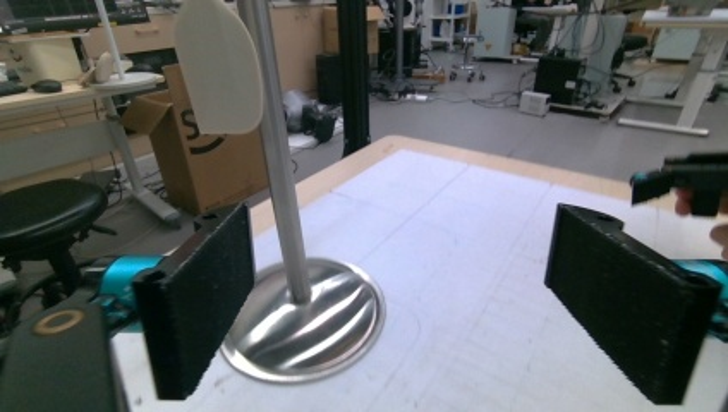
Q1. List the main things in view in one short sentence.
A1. In view are black gripper jaws, a metal stand, a pale flat object, a white-topped table, a cardboard box, a black stool and some desks.

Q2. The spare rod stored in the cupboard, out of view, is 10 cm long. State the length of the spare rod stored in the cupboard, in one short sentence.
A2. The spare rod is 10 cm long.

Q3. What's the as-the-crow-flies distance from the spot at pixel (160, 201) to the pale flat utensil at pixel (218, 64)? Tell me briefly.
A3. Somewhere around 182.3 cm.

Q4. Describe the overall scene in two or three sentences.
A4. A gripper with two black jaws reaches over a white-topped table in a cluttered lab or workshop. A metal stand with a round shiny base rests on the table, and a pale, flat, rounded object hangs beside its pole. Behind it are a cardboard box, a black stool, desks and assorted equipment on a grey floor.

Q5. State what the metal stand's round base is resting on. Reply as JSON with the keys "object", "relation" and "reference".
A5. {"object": "round metal base of the stand", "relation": "on", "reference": "white-topped table"}

